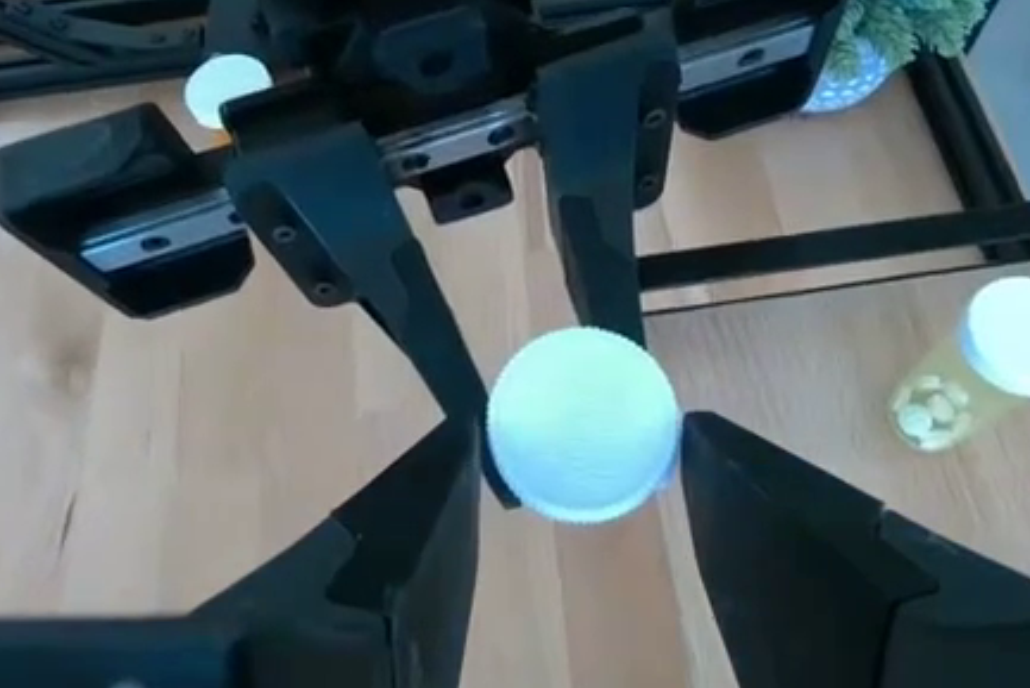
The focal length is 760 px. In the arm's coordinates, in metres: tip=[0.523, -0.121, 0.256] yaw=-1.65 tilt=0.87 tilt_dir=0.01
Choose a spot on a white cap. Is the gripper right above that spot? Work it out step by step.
White cap: pixel (581, 422)
Going straight down, the gripper lands at: (592, 444)
Gap right in the picture ≈ -0.001 m
Gap up in the picture ≈ 0.001 m
Picture right, in the arm's axes = (cos(yaw), sin(yaw)) = (cos(-1.65), sin(-1.65)) = (-0.079, -0.997)
Picture up, in the arm's axes = (-sin(yaw), cos(yaw)) = (0.997, -0.079)
Move = gap right × picture right + gap up × picture up = -0.001 × (-0.079, -0.997) + 0.001 × (0.997, -0.079) = (0.001, 0.001) m
Target = tip + move = (0.523, -0.121) + (0.001, 0.001) = (0.524, -0.120) m
Distance to move = √(0.001² + 0.001²) = 0.001 m
Lined up (within 0.02 m)? 0.001 < 0.02, so yes
